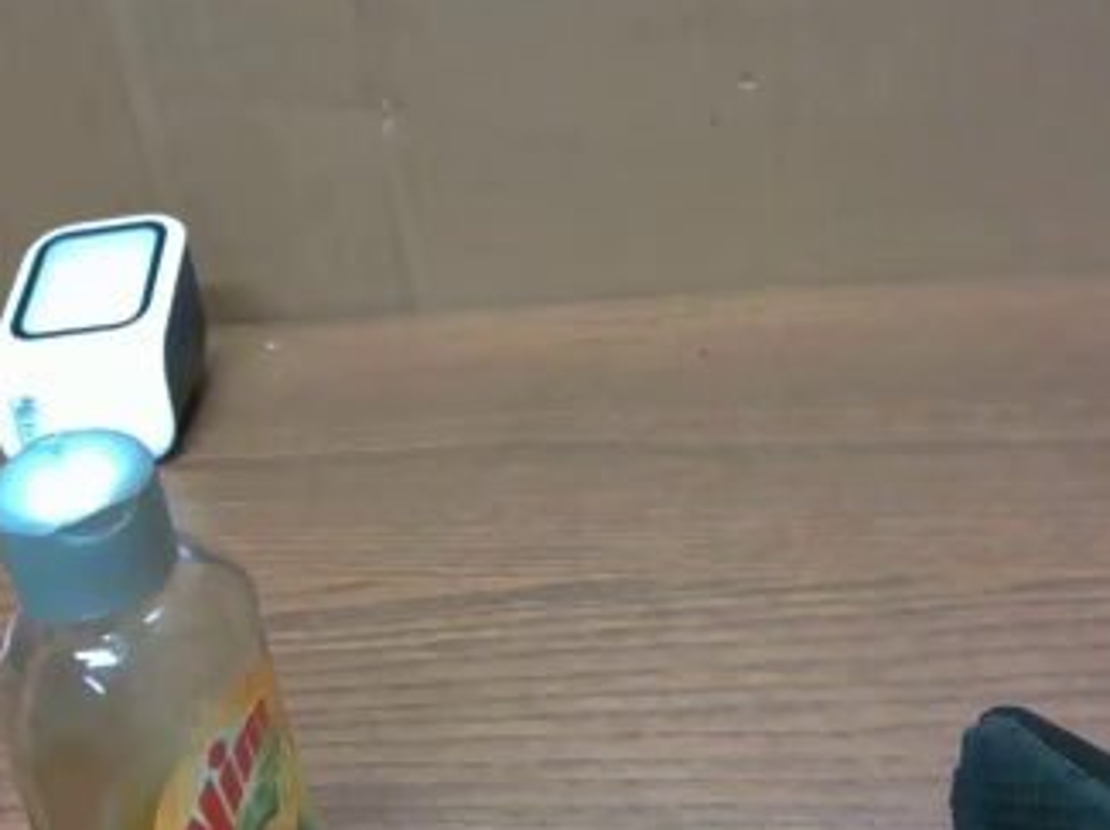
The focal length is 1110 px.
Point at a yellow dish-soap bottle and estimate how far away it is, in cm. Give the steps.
Location: (145, 712)
Edges: (14, 759), (276, 682)
Span in pixels = √((276 − 14)² + (759 − 682)²) = 273 px
Actual span ≈ 5.3 cm
Distance = focal length × actual span ÷ span in pixels = 1110 × 5.3 ÷ 273 = 21.5 cm
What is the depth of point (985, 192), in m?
0.569
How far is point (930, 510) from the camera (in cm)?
41.4
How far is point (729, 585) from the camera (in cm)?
39.4
